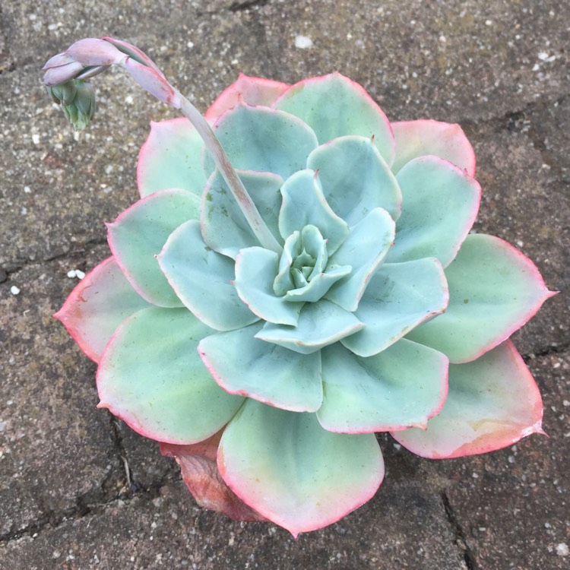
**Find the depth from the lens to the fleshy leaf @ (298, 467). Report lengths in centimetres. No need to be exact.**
37 cm

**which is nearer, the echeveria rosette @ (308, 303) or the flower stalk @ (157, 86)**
The flower stalk

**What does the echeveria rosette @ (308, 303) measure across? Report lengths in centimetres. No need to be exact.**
19 cm

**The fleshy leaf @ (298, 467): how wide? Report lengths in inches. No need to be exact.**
3 in

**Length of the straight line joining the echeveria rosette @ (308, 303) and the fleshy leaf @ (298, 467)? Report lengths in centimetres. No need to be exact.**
7 cm

